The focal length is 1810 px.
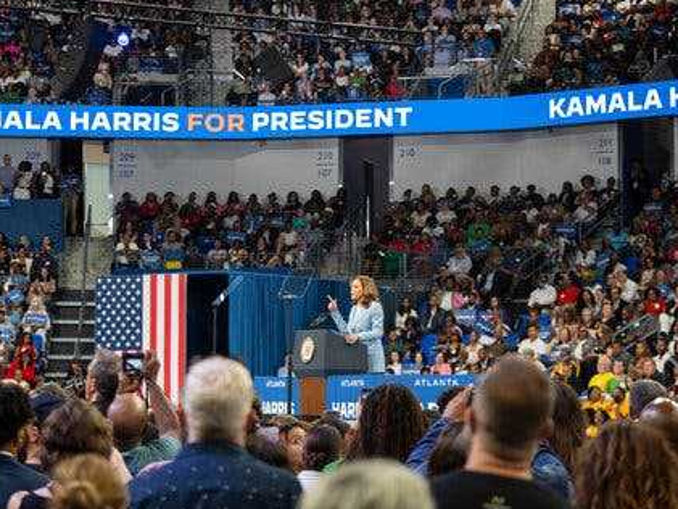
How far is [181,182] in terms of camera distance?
34921mm

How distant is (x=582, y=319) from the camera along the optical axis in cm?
2427

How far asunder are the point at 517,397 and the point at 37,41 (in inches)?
1131

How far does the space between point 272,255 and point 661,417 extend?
23.5 meters

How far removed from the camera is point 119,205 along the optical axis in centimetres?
3207

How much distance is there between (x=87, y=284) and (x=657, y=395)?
2373 cm

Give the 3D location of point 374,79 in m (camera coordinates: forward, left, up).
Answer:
(32.25, -0.63, 3.11)

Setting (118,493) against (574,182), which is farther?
(574,182)

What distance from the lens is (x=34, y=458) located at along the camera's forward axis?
6929 millimetres

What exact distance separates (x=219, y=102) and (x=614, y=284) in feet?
34.0

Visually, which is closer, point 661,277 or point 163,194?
point 661,277

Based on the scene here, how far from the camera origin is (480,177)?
33879mm

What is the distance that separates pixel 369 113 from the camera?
3139 centimetres

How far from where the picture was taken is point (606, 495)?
5.18m

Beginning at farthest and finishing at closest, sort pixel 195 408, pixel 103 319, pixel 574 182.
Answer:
pixel 574 182, pixel 103 319, pixel 195 408

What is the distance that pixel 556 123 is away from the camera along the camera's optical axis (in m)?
30.3

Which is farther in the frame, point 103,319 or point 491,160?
point 491,160

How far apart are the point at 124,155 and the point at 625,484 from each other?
30027 mm

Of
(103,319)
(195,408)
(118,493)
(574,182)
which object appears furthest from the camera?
(574,182)

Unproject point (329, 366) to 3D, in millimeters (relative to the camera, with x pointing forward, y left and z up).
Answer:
(18820, 100, -1161)

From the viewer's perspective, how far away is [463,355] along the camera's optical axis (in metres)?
23.3

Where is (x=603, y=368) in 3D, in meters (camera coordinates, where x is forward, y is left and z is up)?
(20.49, -2.98, -1.28)

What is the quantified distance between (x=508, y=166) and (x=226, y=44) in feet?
18.9
